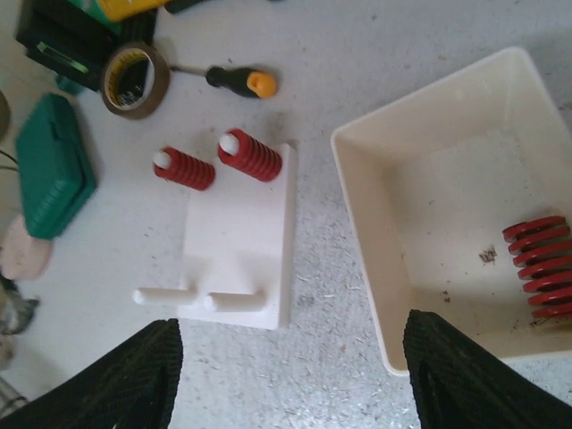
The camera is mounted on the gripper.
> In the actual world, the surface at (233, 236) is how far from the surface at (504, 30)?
~26.2 centimeters.
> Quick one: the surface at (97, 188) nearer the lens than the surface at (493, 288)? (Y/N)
N.
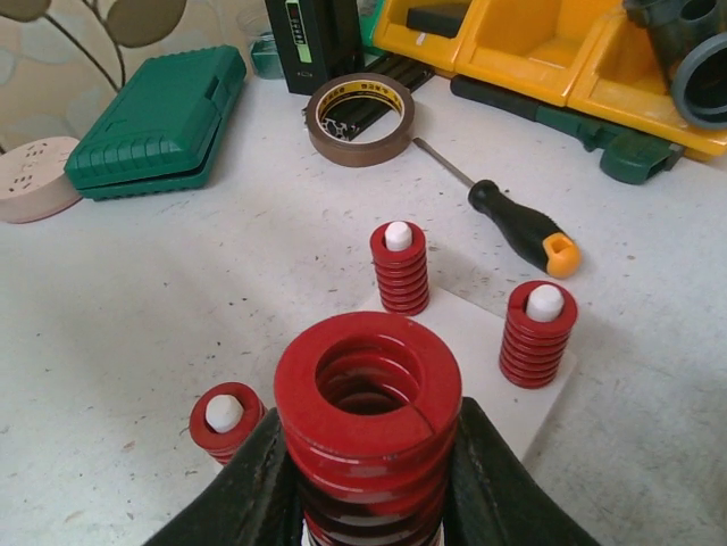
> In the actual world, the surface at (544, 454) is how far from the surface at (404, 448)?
~18.1 centimeters.
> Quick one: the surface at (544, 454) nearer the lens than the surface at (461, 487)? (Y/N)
N.
